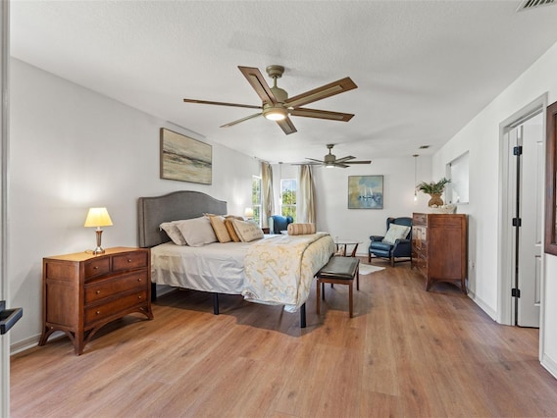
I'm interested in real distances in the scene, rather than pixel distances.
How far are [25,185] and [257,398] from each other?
2586mm

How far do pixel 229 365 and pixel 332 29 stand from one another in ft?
8.54

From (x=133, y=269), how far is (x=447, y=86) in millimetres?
3703

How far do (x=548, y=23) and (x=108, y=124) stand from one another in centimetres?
400

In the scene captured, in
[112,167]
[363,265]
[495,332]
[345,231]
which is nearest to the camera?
[495,332]

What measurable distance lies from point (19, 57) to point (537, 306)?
537 centimetres

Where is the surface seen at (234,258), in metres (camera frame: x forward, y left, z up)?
(3.20, 0.49, -0.56)

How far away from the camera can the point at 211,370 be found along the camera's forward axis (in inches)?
85.9

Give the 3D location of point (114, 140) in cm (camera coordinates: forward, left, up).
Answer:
(334, 192, 80)

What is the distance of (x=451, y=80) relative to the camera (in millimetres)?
2738

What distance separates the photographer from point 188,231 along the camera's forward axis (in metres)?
3.75

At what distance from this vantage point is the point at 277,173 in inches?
318

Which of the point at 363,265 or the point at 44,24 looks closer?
the point at 44,24

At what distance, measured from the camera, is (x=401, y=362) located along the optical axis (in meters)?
2.27

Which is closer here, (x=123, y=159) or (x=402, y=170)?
(x=123, y=159)

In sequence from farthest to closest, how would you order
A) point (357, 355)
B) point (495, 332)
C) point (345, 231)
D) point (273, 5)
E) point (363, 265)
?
point (345, 231) → point (363, 265) → point (495, 332) → point (357, 355) → point (273, 5)

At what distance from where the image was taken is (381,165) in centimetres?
719

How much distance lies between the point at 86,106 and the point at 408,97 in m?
3.47

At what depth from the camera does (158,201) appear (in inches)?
154

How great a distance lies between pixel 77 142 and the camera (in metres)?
2.91

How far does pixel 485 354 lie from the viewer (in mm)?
2370

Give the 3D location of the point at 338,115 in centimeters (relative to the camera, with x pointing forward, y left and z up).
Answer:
(269, -57, 89)

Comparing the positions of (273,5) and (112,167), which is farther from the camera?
(112,167)
